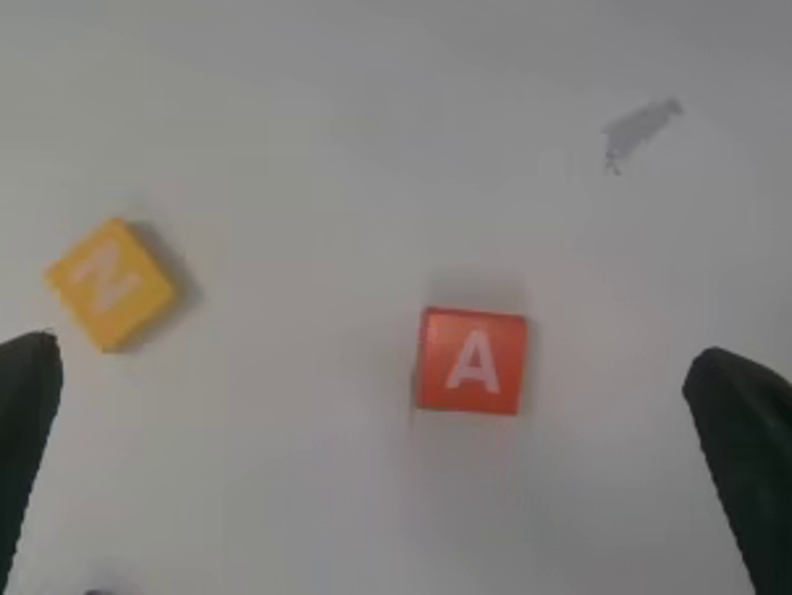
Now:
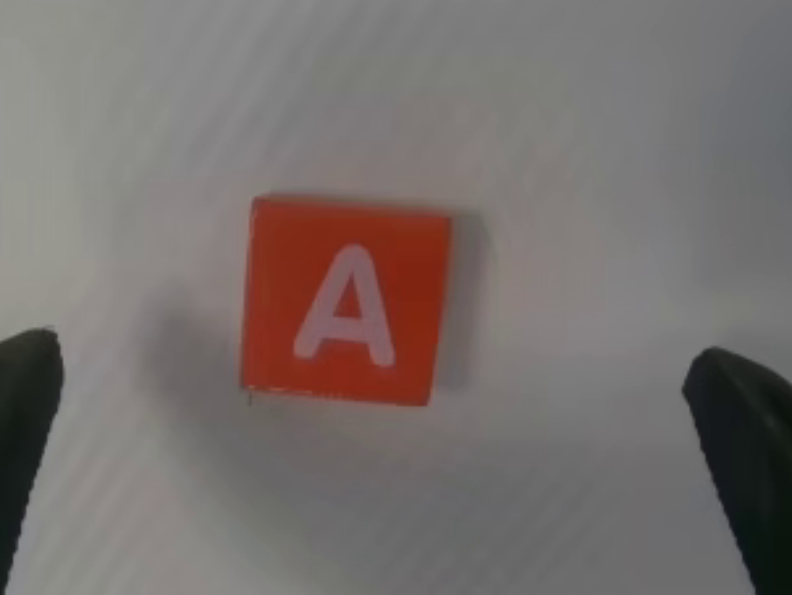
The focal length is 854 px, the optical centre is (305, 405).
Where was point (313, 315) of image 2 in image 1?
[457, 365]
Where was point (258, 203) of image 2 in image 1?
[427, 308]
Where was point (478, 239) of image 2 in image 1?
[536, 333]
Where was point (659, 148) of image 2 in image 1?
[627, 286]
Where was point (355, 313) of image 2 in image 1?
[478, 364]
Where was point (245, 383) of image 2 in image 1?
[414, 404]
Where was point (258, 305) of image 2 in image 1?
[427, 360]
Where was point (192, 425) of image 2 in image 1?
[378, 437]
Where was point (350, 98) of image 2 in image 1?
[467, 261]
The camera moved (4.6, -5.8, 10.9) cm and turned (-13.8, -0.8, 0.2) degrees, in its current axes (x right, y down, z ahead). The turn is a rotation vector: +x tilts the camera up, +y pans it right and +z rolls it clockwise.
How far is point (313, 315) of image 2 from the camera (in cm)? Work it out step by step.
In image 1: (457, 365)
Lens distortion: small
With the camera's turn undone = (457, 365) rotated by (13.8, 0.8, -0.2) degrees = (476, 151)
Disparity in y = 151 - 315 = -164 px
Pixels from centre = 151 - 405 = -254 px
Depth = (focal length * move down - pixels from centre * move ahead) / disparity = (854 * (-5.8) - (-254) * 10.9) / (-164) = (-4953.2 - (-2768.6)) / (-164) = -2184.6 / (-164) = 13.3 cm
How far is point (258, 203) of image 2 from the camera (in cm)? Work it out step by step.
In image 1: (427, 308)
Lens distortion: small
With the camera's turn undone = (427, 308) rotated by (13.8, 0.8, -0.2) degrees = (446, 88)
Disparity in x = 446 - 258 = 188 px
Pixels from centre = 446 - 305 = 141 px
Depth = (focal length * move right - pixels from centre * move ahead) / disparity = (854 * 4.6 - 141 * 10.9) / 188 = (3928.4 - 1536.9) / 188 = 2391.5 / 188 = 12.7 cm
